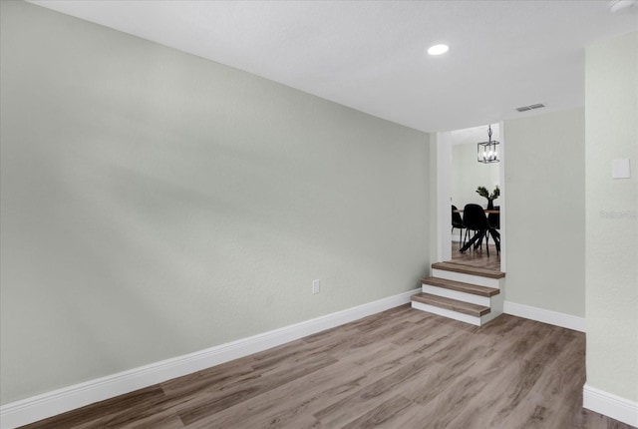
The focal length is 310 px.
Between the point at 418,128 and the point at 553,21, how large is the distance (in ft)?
7.75

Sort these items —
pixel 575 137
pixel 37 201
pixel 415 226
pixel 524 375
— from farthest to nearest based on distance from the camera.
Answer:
1. pixel 415 226
2. pixel 575 137
3. pixel 524 375
4. pixel 37 201

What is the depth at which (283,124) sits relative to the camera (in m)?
2.79

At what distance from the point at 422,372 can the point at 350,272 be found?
4.10ft

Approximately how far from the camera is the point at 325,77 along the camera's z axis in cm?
260

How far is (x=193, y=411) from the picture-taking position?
6.12 feet

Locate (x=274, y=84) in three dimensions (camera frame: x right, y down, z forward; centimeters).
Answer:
(-39, -115, 272)

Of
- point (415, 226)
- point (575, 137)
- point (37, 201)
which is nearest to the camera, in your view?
point (37, 201)

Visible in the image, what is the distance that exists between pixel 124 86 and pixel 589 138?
302 cm

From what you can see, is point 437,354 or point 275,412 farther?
point 437,354

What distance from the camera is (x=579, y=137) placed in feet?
10.3

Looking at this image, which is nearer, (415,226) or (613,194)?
(613,194)

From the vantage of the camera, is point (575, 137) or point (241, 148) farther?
point (575, 137)

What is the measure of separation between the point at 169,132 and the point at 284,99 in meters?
1.07

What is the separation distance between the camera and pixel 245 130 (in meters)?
2.54

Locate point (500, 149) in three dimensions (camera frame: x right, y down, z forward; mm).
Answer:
(2203, -791, 3732)

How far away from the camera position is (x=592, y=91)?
6.43 feet

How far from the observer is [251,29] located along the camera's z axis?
1919 millimetres

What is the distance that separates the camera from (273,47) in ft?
7.00

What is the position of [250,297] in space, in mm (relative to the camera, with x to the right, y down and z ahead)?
(-568, 692, 2564)

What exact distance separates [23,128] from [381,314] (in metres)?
3.42

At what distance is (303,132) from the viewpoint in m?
2.94

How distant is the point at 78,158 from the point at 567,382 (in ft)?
11.7
